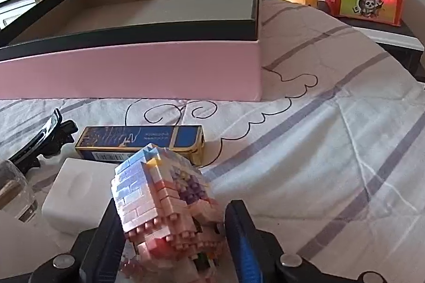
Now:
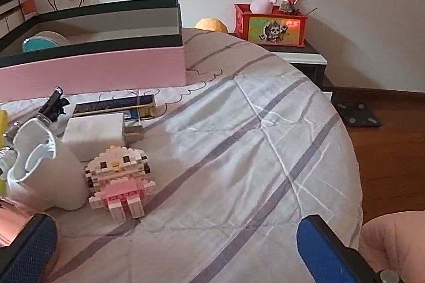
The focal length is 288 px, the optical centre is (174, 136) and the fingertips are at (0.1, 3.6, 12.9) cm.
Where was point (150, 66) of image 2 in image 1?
[208, 65]
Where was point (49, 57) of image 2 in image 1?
[72, 46]
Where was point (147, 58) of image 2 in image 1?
[205, 55]
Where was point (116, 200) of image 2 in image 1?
out of view
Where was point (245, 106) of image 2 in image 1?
[348, 163]
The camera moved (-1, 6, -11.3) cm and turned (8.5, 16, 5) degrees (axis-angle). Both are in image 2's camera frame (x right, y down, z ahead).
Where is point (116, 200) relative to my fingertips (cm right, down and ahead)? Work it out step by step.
Same point in image 1: out of view, so can't triangulate
Estimated depth: about 17.0 cm
Right of the camera = (x - centre x) * depth / focal length = (116 - 174) * 17.0 / 288 = -3.4 cm
Down from the camera = (y - centre y) * depth / focal length = (200 - 136) * 17.0 / 288 = 3.8 cm
Offset = (right, down, depth) - fingertips = (-3.4, 3.8, 17.0) - (0.1, 3.6, 12.9) = (-3.5, 0.2, 4.1) cm
Is that point where the fingertips would close? no
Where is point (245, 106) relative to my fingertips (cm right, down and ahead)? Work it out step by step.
Same point in image 1: (348, 163)
Lens distortion: large, but it mostly cancels out here
Without the rotation = (348, 163) rotated by (-8.5, -16, -5) degrees = (257, 191)
Disparity in y = 191 - 106 = 85 px
Pixels from centre = 191 - 136 = 55 px
Depth = (focal length * move down - pixels from centre * move ahead) / disparity = (288 * 6 - 55 * (-11.3)) / 85 = (1728 - (-621.5)) / 85 = 2349.5 / 85 = 27.6 cm
Right of the camera: about 6.9 cm
Down from the camera: about -3.0 cm
Offset = (right, down, depth) - fingertips = (6.9, -3.0, 27.6) - (0.1, 3.6, 12.9) = (6.8, -6.6, 14.7) cm
Is that point where the fingertips would close? no
